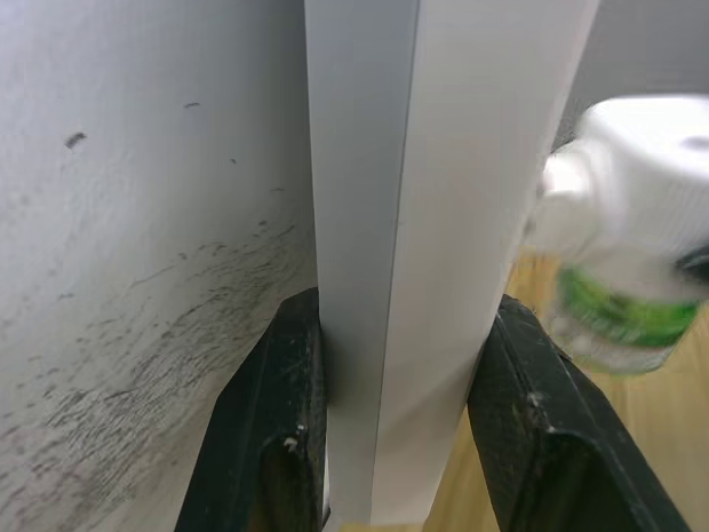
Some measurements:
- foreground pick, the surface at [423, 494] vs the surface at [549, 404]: The surface at [549, 404].
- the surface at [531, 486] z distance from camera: 0.063 m.
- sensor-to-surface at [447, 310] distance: 0.067 m.
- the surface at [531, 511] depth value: 0.064 m.
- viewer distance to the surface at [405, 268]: 0.062 m.
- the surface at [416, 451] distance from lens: 0.092 m.
